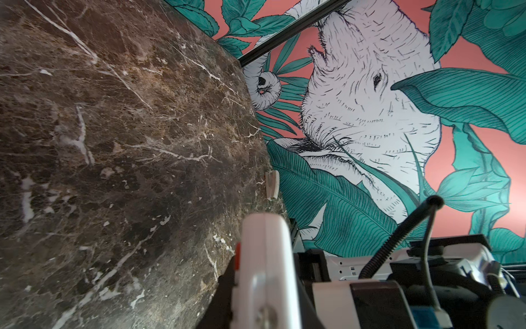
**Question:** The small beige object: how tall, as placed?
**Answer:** It's 43 millimeters tall.

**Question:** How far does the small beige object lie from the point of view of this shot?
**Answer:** The depth is 676 millimeters.

